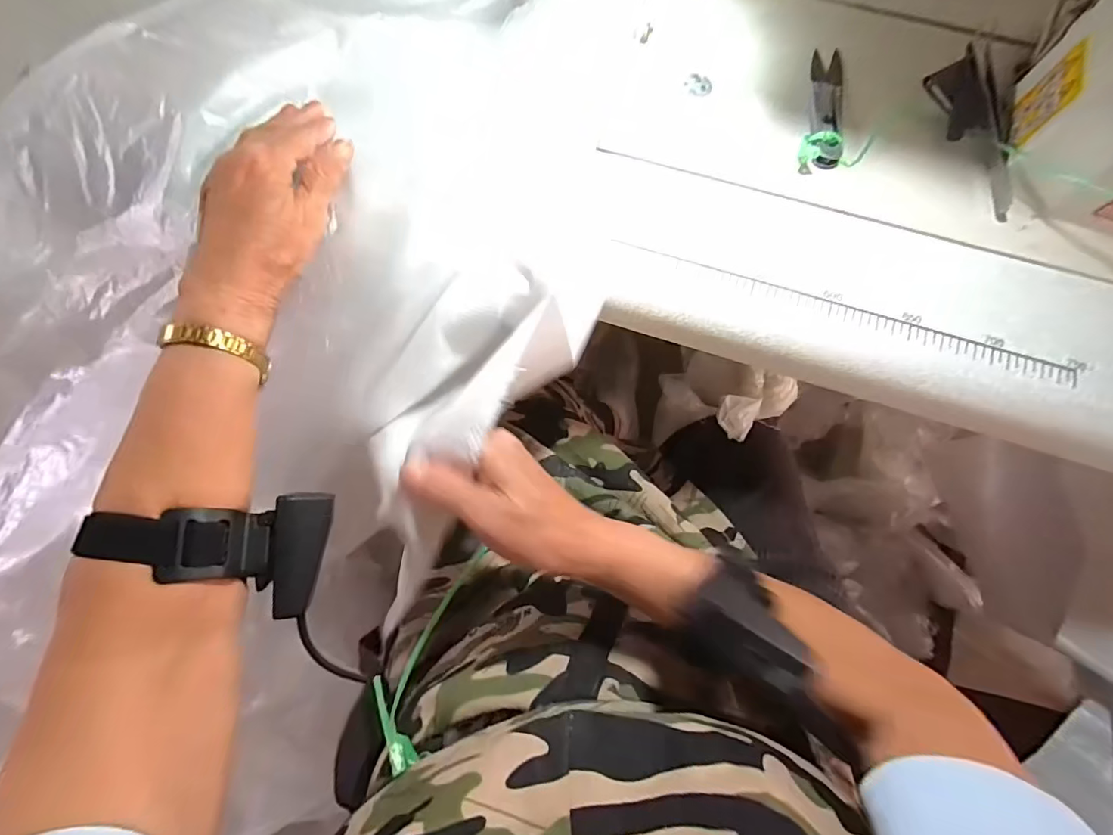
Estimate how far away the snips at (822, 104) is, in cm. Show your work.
Opposite edges: (834, 50), (818, 168)
True size ~ 8.3 cm
Apparent size = sqrt((834 - 818)**2 + (168 - 50)**2) = 119 px
Focal length ~ 500 px
Distance from the camera = focal length * true size / apparent size = 500 * 8.3 / 119 = 34.9 cm
